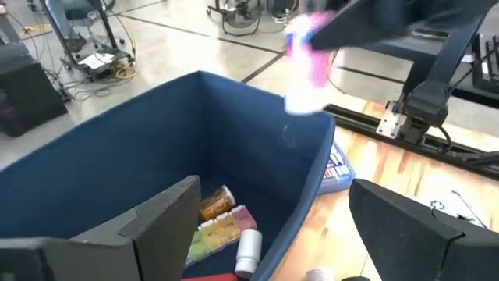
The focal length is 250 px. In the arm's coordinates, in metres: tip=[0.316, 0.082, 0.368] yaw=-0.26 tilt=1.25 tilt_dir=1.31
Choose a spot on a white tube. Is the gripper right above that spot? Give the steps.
White tube: pixel (250, 241)
Going straight down, the gripper lands: below the image
Offset right in the image ≈ -0.012 m
Offset up in the image ≈ 0.162 m
Image right, in the arm's axes = (cos(yaw), sin(yaw)) = (cos(-0.26), sin(-0.26)) = (0.966, -0.257)
Image up, in the arm's axes = (-sin(yaw), cos(yaw)) = (0.257, 0.966)
Move = offset right × image right + offset up × image up = -0.012 × (0.966, -0.257) + 0.162 × (0.257, 0.966) = (0.030, 0.160) m
Target = tip + move = (0.316, 0.082) + (0.030, 0.160) = (0.346, 0.242) m
Distance to move = √(0.030² + 0.160²) = 0.163 m
Lined up (within 0.02 m)? 0.163 ≥ 0.02, so no
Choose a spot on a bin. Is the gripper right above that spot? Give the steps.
Bin: pixel (207, 127)
Going straight down, the gripper lands: below the image
Offset right in the image ≈ -0.102 m
Offset up in the image ≈ 0.343 m
Image right, in the arm's axes = (cos(yaw), sin(yaw)) = (cos(-0.26), sin(-0.26)) = (0.966, -0.257)
Image up, in the arm's axes = (-sin(yaw), cos(yaw)) = (0.257, 0.966)
Move = offset right × image right + offset up × image up = -0.102 × (0.966, -0.257) + 0.343 × (0.257, 0.966) = (-0.010, 0.358) m
Target = tip + move = (0.316, 0.082) + (-0.010, 0.358) = (0.306, 0.440) m
Distance to move = √((-0.010)² + 0.358²) = 0.358 m
Lined up (within 0.02 m)? 0.358 ≥ 0.02, so no
